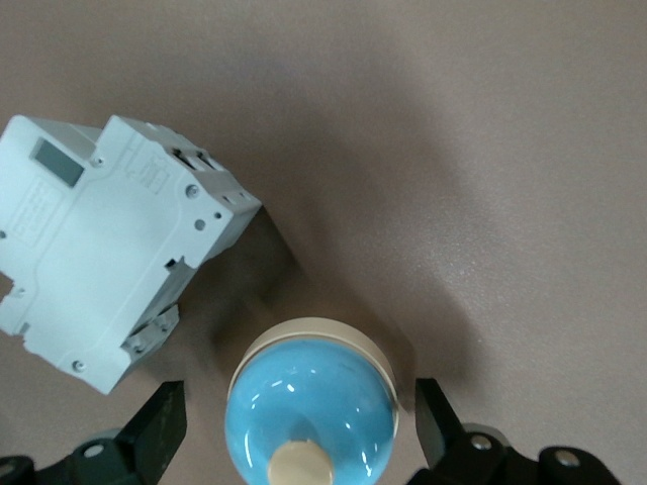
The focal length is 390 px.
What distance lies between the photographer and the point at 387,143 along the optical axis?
0.439 ft

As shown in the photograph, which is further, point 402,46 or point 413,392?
point 413,392

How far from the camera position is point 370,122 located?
0.436 feet

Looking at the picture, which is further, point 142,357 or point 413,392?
point 413,392

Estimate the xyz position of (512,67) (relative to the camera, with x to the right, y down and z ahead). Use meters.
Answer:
(0.061, -0.058, 0.126)

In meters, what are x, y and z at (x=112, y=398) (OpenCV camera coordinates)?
(-0.088, 0.064, 0.161)

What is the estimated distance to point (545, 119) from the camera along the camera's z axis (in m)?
0.129

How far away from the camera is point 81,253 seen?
0.113m

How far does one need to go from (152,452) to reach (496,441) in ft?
0.334

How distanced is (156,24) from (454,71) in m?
0.102

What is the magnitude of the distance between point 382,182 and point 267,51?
0.059 metres

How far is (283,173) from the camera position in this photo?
0.453ft

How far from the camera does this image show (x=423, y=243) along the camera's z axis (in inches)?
5.48

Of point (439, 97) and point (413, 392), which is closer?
point (439, 97)

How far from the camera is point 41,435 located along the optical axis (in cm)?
16.7

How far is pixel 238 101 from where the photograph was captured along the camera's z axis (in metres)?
0.135

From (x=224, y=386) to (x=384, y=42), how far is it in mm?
140
